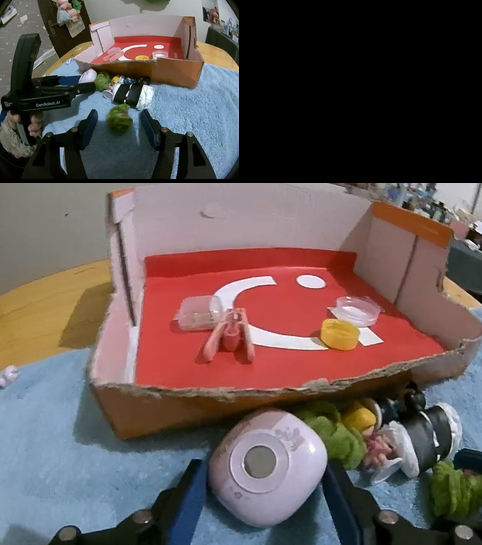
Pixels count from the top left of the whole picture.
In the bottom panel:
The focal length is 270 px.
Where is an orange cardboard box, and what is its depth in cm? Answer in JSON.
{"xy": [265, 395], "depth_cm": 11.0}
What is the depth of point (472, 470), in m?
0.126
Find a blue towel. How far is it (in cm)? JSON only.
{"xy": [44, 488], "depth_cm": 10.5}
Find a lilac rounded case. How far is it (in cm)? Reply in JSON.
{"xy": [269, 470], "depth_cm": 10.5}
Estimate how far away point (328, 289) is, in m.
0.273
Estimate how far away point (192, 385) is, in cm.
15.7
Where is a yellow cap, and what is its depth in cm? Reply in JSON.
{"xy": [340, 334], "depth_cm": 19.7}
